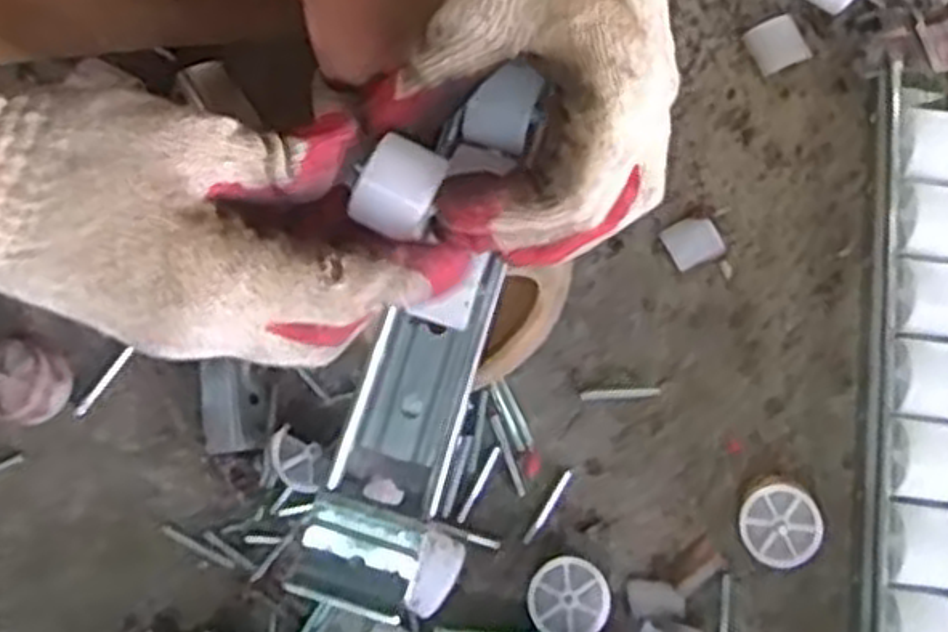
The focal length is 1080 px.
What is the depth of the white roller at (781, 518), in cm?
48.1
